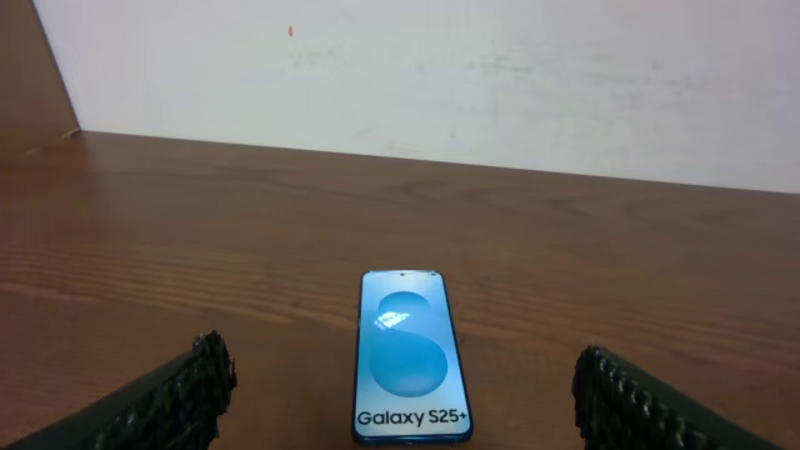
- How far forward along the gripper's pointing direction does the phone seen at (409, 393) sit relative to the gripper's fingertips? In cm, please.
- 11.9 cm.
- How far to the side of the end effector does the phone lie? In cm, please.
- 0.5 cm to the right.
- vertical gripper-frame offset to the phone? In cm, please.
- 14.2 cm down.
